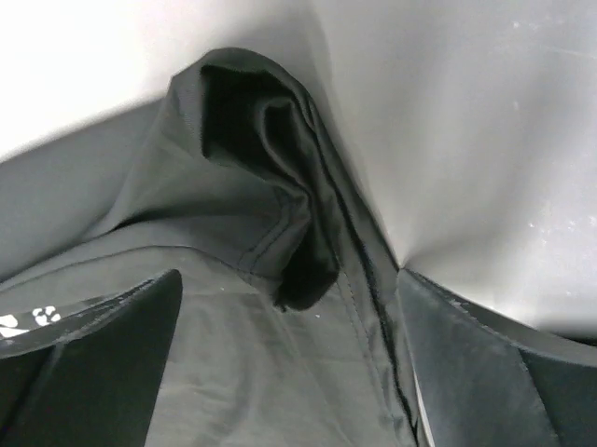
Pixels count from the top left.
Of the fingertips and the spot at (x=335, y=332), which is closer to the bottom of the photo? The spot at (x=335, y=332).
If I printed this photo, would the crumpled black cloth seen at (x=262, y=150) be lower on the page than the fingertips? No.
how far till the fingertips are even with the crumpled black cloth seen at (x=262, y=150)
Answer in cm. 3 centimetres.
